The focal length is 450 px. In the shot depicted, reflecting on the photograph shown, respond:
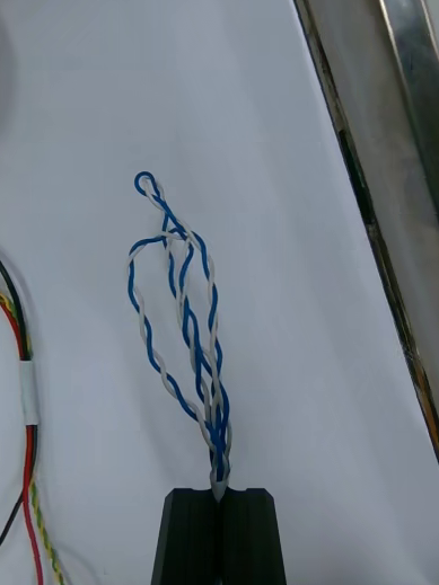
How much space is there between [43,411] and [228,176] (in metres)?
0.107

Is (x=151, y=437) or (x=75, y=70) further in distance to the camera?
(x=151, y=437)

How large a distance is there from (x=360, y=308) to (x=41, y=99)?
0.127m

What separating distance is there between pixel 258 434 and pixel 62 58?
144 mm

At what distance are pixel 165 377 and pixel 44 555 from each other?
8.9 cm

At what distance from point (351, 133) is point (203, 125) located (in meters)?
0.047

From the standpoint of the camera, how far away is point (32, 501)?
167 mm

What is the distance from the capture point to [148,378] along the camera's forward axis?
159 mm

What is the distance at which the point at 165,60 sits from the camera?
0.140 meters

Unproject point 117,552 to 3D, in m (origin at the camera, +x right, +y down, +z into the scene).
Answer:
(-0.039, 0.101, 0.172)

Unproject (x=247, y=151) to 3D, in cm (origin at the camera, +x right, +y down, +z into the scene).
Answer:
(0.9, -4.6, 14.4)

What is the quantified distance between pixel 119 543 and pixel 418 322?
138mm

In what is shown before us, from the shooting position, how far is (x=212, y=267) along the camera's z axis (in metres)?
0.151

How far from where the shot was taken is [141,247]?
0.494ft

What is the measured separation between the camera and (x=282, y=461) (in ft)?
0.538

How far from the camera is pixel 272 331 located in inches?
6.11

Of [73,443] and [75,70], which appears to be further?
[73,443]

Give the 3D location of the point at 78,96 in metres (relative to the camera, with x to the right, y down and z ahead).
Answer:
(-0.046, -0.064, 0.142)

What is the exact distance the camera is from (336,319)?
15.4 cm

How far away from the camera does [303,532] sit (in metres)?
0.169
